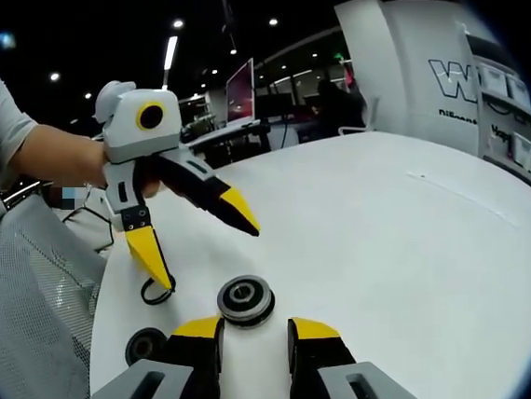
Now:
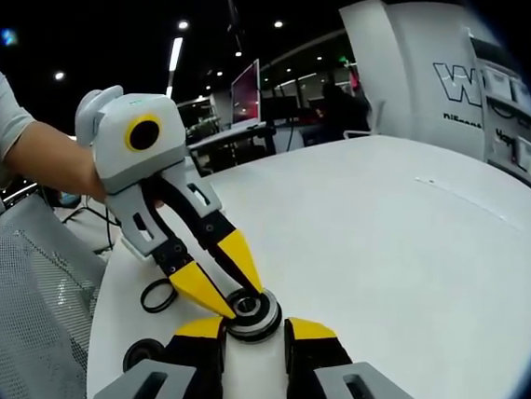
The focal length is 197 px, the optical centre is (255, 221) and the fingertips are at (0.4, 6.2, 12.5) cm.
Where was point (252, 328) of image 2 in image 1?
[246, 313]
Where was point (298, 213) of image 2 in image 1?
[293, 208]
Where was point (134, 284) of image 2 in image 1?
[134, 278]
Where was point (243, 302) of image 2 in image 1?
[238, 289]
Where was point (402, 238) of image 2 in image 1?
[395, 231]
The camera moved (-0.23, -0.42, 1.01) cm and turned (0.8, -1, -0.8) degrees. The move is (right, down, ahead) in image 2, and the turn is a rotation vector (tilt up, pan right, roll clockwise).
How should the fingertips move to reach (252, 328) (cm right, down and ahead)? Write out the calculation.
In image 1: (246, 313)
Lens distortion: too large to triangulate
Depth ~ 11.3 cm
Right of the camera ~ -0.2 cm
Down from the camera ~ 6.8 cm
From the fingertips = (right, down, depth) - fingertips = (-0.2, 6.8, 11.3) - (0.4, 6.2, 12.5) = (-0.6, 0.6, -1.2) cm
Between the fingers? yes
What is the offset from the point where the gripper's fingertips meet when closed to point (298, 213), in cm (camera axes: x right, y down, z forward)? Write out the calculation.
In image 1: (293, 208)
Lens distortion: small
Corrected for the turn = (293, 208) rotated by (-0.8, 1, 0.8) degrees = (297, 211)
Parallax in y = 211 - 213 = -2 px, too small to triangulate
Depth ~ 26.8 cm
Right of the camera ~ 6.0 cm
Down from the camera ~ -1.1 cm
From the fingertips = (right, down, depth) - fingertips = (6.0, -1.1, 26.8) - (0.4, 6.2, 12.5) = (5.6, -7.3, 14.3) cm
Between the fingers? no
